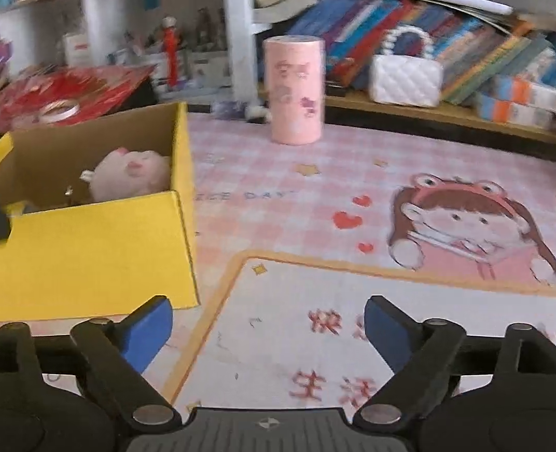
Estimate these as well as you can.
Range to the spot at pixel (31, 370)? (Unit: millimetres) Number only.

62

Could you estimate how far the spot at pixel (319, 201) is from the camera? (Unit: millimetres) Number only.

471

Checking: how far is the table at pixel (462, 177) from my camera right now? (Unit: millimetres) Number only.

517

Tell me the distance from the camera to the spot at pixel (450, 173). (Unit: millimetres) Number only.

528

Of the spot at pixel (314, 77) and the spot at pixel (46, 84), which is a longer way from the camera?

spot at pixel (46, 84)

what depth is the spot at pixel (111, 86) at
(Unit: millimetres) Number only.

702

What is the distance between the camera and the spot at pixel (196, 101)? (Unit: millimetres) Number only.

790

